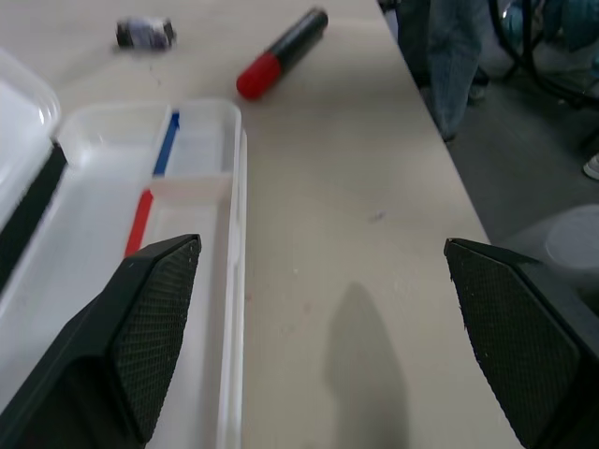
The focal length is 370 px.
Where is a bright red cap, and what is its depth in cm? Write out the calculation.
Position in the image: (260, 75)
Opposite edges: (249, 66), (269, 86)
Span in pixels = √((269 - 249)² + (86 - 66)²) = 28 px
Real span ≈ 1.7 cm
Depth = focal length · real span / span in pixels = 370 · 1.7 / 28 = 22.5 cm
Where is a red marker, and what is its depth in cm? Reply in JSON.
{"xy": [300, 37], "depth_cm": 26.7}
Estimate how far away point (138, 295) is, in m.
0.067
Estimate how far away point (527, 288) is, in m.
0.069
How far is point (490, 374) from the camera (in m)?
0.080
